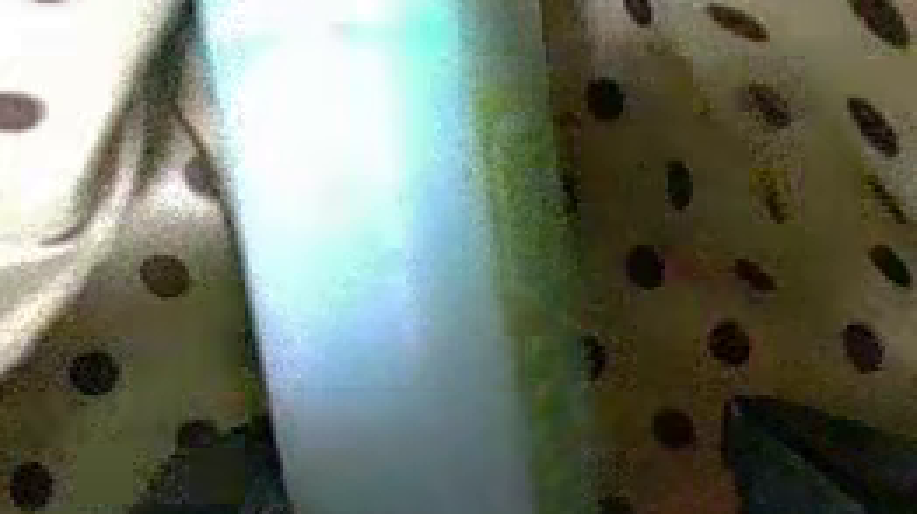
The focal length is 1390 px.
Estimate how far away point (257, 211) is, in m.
0.08
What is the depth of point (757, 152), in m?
0.10
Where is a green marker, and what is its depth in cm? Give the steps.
Pixel: (404, 410)
Endpoints: (259, 356), (575, 317)
Apparent size = √((575 - 259)² + (356 - 317)²) = 318 px
True size ≈ 2.0 cm
Distance from the camera = focal length · true size / apparent size = 1390 · 2.0 / 318 = 8.7 cm
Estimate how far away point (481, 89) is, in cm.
8.1
